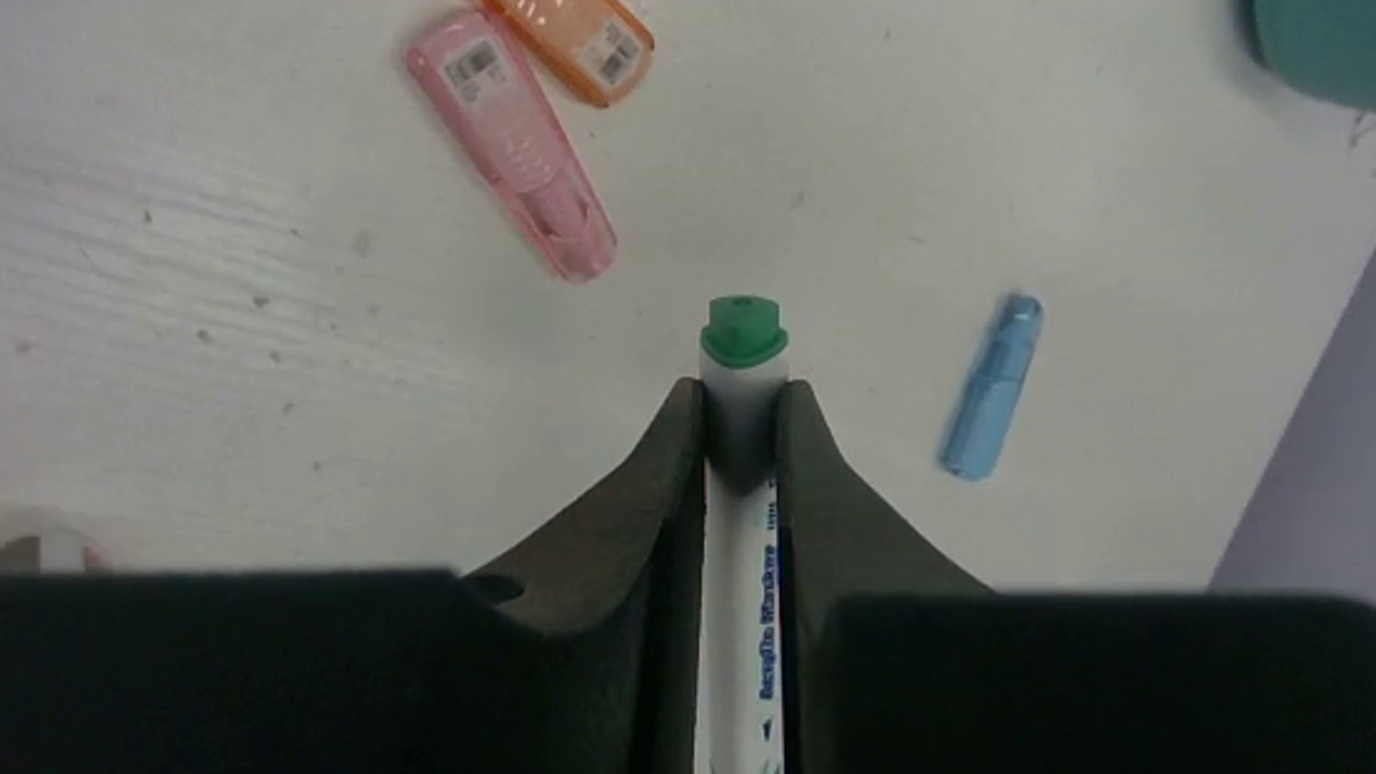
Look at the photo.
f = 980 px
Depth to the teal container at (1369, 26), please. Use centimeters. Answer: The depth is 39.4 cm.
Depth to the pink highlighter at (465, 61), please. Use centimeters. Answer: The depth is 24.7 cm.
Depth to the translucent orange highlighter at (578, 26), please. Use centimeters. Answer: The depth is 26.1 cm.
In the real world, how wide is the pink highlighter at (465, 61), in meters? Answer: Approximately 0.024 m.
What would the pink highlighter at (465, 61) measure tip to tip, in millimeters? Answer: Around 84 mm, longest side.
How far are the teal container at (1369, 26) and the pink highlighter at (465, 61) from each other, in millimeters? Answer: I'd say 355 mm.
